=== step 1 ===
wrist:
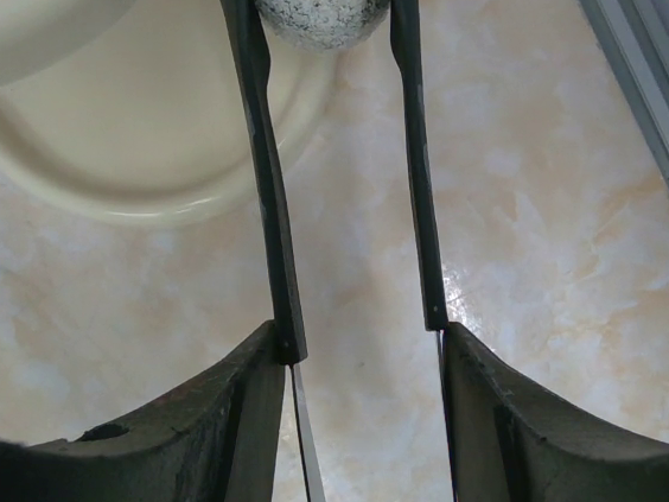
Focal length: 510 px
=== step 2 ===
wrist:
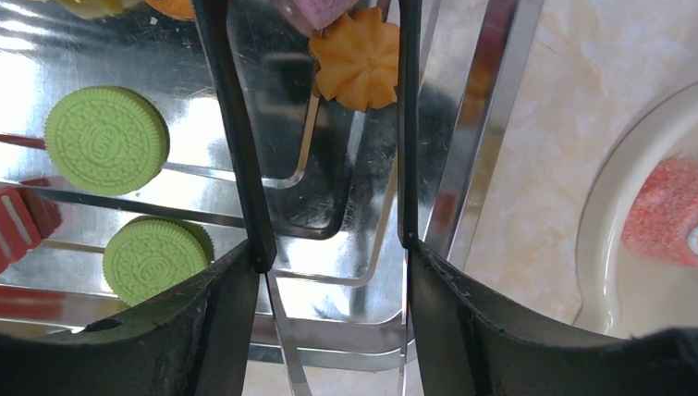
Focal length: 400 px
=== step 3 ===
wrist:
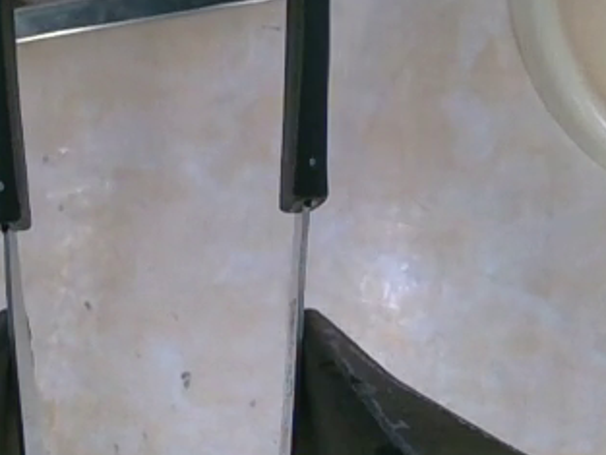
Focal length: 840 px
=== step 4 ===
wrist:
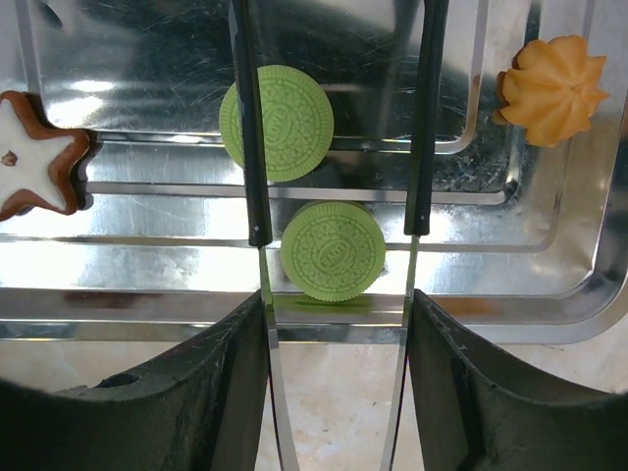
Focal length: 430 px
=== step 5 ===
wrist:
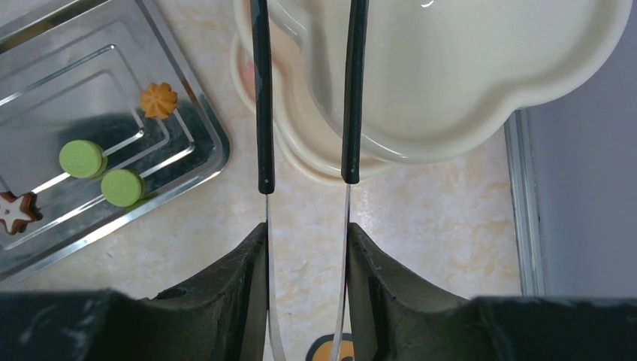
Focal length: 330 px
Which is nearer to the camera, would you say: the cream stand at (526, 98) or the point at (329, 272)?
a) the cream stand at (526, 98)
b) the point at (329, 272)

a

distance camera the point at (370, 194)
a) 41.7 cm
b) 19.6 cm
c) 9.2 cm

a

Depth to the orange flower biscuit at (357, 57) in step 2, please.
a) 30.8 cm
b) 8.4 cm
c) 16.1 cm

c

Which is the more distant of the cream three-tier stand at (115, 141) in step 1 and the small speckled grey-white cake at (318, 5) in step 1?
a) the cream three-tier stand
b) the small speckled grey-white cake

a

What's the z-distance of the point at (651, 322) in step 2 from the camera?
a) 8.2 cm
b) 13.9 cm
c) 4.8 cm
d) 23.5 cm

d

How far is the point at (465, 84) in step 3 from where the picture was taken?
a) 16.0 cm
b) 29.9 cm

b

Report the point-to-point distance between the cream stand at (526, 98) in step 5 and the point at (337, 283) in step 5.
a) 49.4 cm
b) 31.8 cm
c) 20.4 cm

b

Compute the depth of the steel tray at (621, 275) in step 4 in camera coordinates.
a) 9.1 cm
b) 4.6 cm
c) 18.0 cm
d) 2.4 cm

c

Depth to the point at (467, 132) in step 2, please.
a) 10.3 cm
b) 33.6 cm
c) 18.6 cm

c

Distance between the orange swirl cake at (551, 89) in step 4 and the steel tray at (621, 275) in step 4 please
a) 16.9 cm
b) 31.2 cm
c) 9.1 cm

c

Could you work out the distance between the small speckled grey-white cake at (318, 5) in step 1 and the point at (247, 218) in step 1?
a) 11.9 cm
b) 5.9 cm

a

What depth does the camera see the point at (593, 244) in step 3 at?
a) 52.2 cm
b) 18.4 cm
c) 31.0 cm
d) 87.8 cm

c

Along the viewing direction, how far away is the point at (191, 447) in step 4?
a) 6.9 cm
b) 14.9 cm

a

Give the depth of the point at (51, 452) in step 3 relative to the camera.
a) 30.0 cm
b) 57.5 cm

a

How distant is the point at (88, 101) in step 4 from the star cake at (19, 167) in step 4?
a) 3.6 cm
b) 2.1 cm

a

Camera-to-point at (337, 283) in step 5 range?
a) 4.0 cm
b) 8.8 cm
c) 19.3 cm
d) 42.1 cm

d

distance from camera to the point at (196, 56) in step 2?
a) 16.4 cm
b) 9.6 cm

a

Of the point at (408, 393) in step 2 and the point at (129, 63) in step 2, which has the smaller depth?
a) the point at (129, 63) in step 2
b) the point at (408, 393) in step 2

a

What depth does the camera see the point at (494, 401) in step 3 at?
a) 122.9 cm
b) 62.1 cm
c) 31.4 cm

c

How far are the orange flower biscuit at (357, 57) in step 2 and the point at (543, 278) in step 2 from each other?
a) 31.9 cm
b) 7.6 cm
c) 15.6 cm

c

